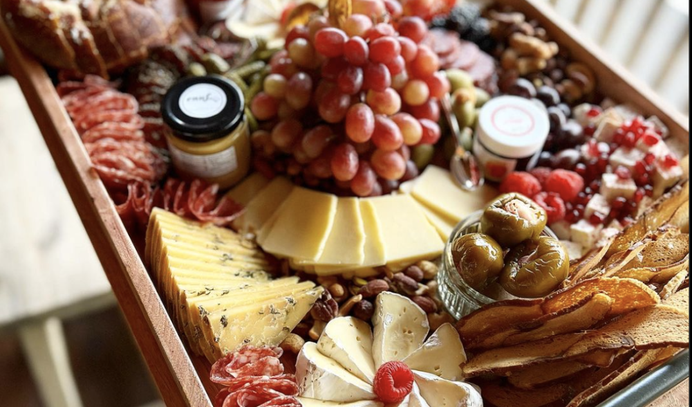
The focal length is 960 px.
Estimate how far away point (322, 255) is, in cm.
56.6
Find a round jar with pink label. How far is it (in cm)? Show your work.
Position in the image: (509, 136)
Edge pixels: (486, 177), (529, 100)
Apparent span = sqrt((529 - 486)^2 + (177 - 100)^2) = 88 px
Actual span: about 5.6 cm
Distance from the camera = focal length * actual span / apparent span = 960 * 5.6 / 88 = 61.1 cm
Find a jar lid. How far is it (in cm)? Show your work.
Position in the image: (202, 108)
Edge pixels: (161, 113), (244, 103)
Apparent span = sqrt((244 - 161)^2 + (113 - 103)^2) = 84 px
Actual span: about 5.0 cm
Distance from the camera = focal length * actual span / apparent span = 960 * 5.0 / 84 = 57.1 cm
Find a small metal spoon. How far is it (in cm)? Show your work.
Position in the image: (462, 155)
Edge pixels: (444, 95), (473, 190)
Apparent span = sqrt((473 - 444)^2 + (190 - 95)^2) = 99 px
Actual span: about 6.4 cm
Distance from the camera = focal length * actual span / apparent span = 960 * 6.4 / 99 = 62.1 cm
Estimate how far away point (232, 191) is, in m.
0.608
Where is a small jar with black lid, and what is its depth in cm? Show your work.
Position in the image: (207, 129)
Edge pixels: (193, 78), (223, 187)
Apparent span = sqrt((223 - 193)^2 + (187 - 78)^2) = 113 px
Actual span: about 6.9 cm
Distance from the camera = focal length * actual span / apparent span = 960 * 6.9 / 113 = 58.6 cm
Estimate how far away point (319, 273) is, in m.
0.568
